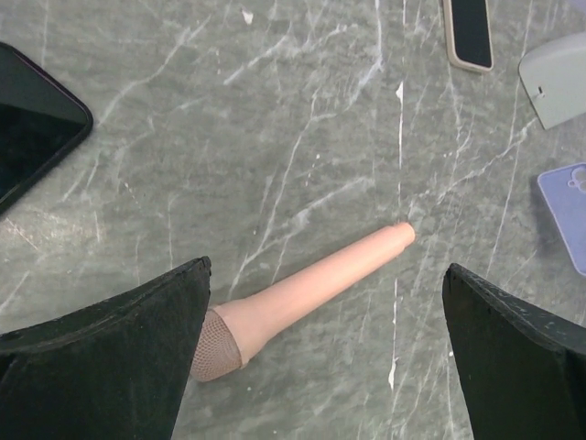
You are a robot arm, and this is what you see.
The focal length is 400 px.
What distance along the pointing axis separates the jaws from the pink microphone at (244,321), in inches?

1.5

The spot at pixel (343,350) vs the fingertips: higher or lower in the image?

lower

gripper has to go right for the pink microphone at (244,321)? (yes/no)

no

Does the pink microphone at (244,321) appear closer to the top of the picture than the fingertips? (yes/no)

no

